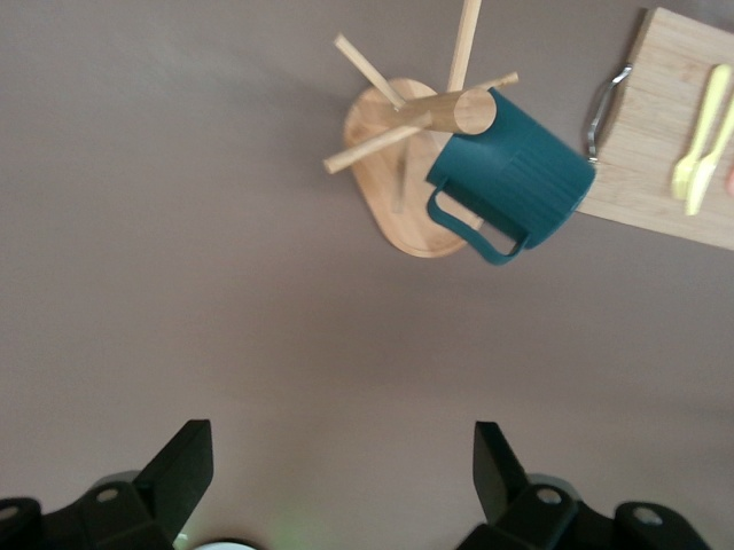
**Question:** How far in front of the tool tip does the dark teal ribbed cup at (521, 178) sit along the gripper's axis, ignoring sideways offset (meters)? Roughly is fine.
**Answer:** around 0.14m

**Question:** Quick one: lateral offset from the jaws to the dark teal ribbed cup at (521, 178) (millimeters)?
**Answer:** 109mm right

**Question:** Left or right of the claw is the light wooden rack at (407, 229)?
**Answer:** right

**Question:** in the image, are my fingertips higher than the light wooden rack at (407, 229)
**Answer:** no

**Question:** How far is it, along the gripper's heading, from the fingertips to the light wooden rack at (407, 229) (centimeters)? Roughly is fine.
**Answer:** around 40cm

